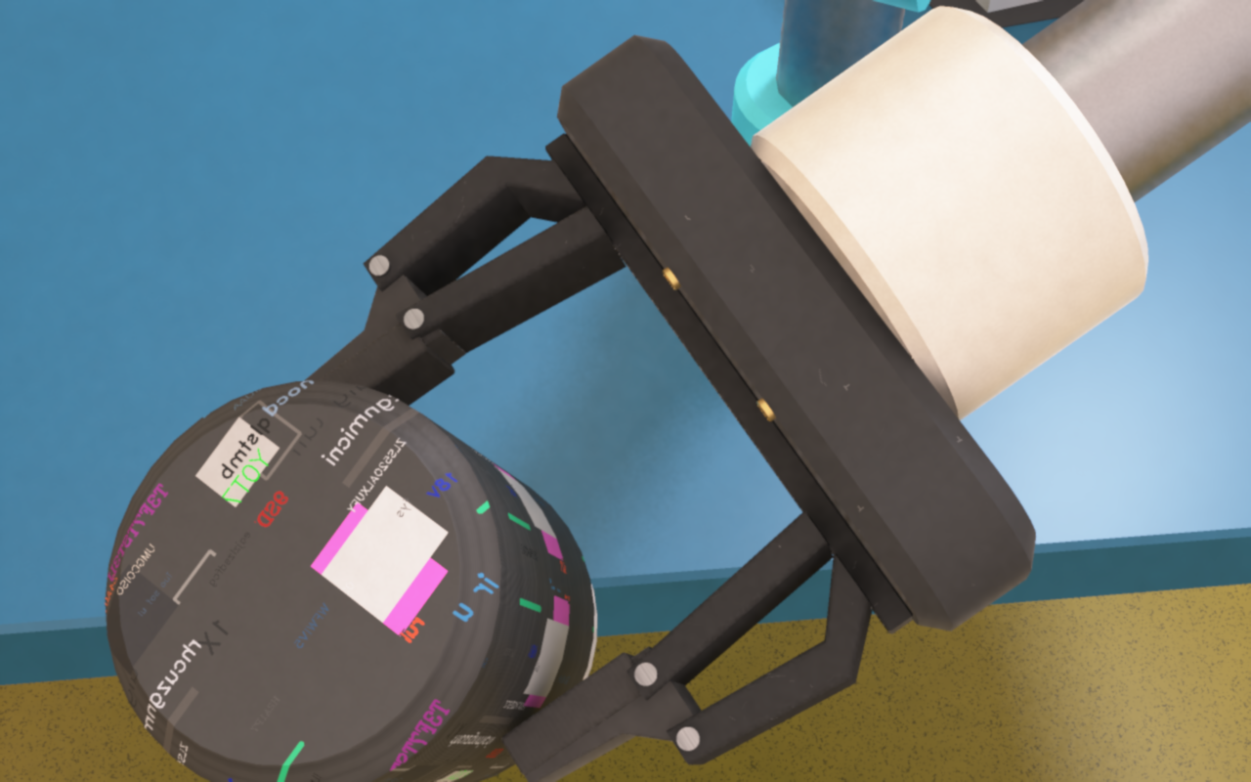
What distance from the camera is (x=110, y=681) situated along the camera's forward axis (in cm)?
127.9

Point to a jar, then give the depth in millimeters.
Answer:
(341, 595), 279 millimeters

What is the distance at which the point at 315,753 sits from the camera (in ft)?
0.898

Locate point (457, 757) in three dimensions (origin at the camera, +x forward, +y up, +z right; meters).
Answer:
(0.304, -0.072, -0.033)

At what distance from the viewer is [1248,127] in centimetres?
61.4

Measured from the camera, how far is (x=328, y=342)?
0.519 metres

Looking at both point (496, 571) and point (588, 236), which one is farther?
point (588, 236)

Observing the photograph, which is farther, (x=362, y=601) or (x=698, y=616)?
(x=698, y=616)

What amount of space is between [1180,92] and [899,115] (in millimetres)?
59

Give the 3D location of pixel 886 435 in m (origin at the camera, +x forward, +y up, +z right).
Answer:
(0.297, -0.008, 0.050)

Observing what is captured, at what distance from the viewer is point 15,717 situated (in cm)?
125.4

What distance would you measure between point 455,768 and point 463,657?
4.9 cm

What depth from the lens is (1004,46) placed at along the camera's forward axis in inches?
11.80

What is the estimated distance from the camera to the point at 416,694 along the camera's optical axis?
0.273 m

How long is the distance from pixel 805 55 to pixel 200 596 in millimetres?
329

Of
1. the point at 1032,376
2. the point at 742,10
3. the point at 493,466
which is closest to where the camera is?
the point at 493,466

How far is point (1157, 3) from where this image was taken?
0.312 meters

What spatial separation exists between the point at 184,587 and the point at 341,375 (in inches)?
2.65
